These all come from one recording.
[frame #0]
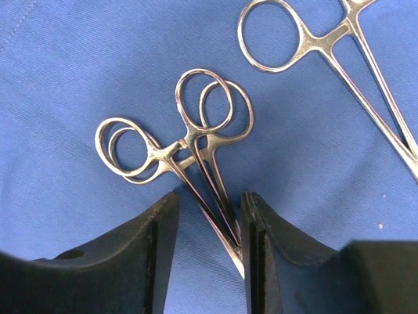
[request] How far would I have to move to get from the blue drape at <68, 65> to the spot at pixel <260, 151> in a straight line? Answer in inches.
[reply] About 4 inches
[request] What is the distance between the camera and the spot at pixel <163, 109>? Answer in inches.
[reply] About 5 inches
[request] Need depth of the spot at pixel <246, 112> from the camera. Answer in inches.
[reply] About 5 inches
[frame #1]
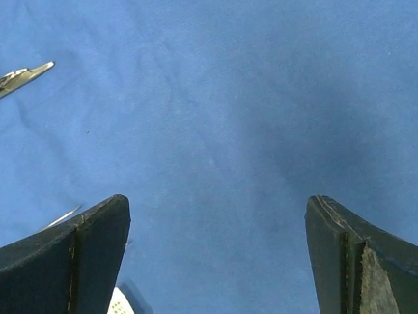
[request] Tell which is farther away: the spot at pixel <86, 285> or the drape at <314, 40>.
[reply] The drape at <314, 40>
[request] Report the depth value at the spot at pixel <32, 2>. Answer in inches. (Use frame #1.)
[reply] About 11 inches
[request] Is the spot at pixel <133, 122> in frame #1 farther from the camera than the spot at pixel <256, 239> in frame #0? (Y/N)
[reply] Y
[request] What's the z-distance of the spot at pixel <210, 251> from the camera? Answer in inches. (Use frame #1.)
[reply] About 10 inches
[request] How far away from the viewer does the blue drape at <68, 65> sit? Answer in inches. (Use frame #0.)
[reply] About 5 inches
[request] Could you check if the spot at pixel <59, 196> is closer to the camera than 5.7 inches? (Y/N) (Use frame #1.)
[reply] N
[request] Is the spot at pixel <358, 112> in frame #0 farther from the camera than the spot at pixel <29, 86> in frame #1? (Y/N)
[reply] N
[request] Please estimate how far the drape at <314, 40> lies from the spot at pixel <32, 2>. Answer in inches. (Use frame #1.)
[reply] About 8 inches
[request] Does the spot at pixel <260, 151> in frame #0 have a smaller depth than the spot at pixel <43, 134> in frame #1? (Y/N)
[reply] Y
